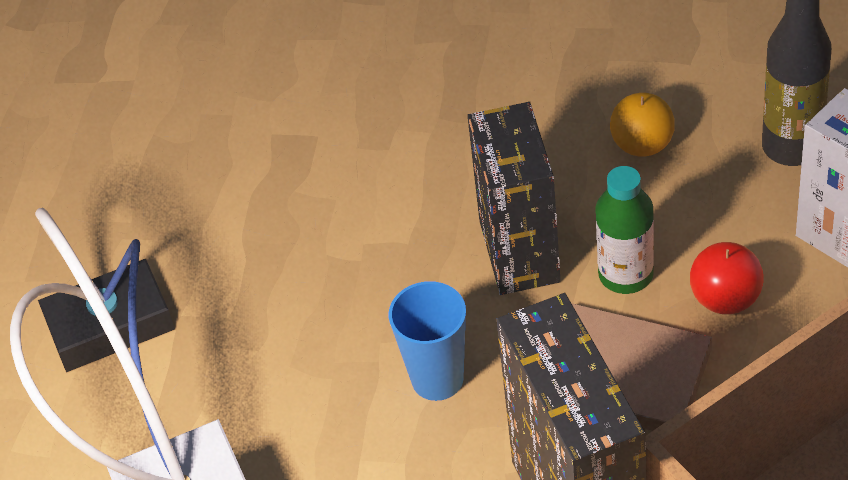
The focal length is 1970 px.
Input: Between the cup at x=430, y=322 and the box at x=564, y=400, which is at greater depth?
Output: cup
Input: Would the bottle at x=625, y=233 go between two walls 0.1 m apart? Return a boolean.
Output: true
